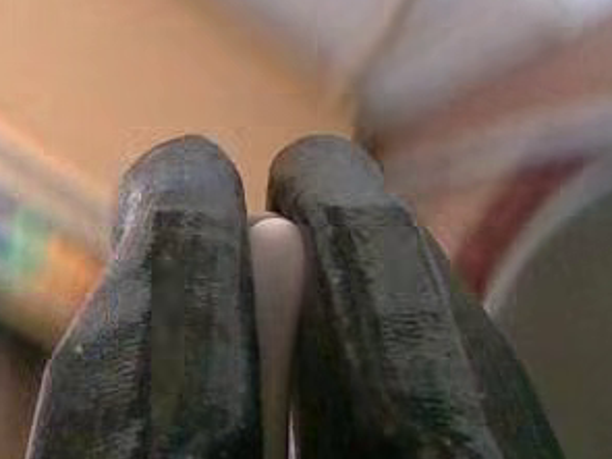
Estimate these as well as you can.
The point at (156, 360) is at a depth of 6.1 centimetres.
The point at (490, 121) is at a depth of 40.3 centimetres.
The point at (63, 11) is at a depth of 36.6 centimetres.
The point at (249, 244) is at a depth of 7.5 centimetres.
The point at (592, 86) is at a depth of 36.3 centimetres.
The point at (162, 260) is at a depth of 6.9 centimetres.
